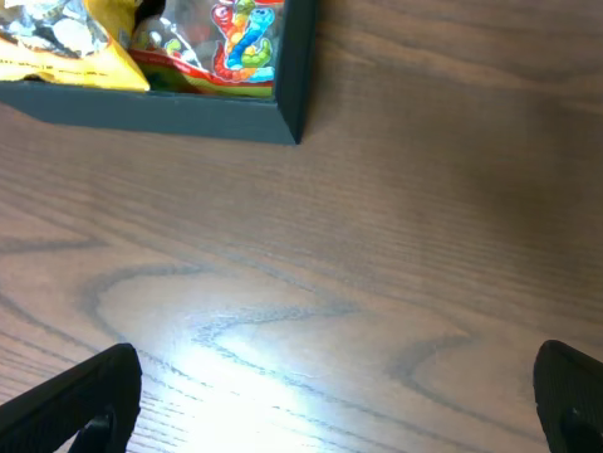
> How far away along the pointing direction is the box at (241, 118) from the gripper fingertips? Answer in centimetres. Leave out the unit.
18.8
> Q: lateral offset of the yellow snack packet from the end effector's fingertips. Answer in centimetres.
16.7 left
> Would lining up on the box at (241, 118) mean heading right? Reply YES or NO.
NO
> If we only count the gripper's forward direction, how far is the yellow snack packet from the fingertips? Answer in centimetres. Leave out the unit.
19.2
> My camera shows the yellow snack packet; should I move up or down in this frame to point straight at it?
up
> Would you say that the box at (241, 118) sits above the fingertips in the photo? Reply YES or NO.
YES
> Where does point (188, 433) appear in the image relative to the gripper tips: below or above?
below
